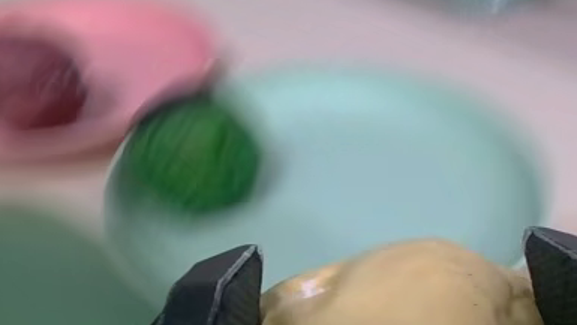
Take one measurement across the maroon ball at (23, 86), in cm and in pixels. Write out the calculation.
True span ≈ 5.0 cm
Endpoints: (23, 35), (23, 129)
Apparent span = 129 - 35 = 94 px
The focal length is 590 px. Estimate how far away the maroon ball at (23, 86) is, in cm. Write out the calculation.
Depth = focal length · true span / apparent span = 590 · 5.0 / 94 = 31.4 cm
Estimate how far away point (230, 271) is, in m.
0.087
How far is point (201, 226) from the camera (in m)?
0.267
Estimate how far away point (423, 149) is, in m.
0.312
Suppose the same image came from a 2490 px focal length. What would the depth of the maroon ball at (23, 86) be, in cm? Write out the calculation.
Depth = focal length · true span / apparent span = 2490 · 5.0 / 94 = 132.4 cm
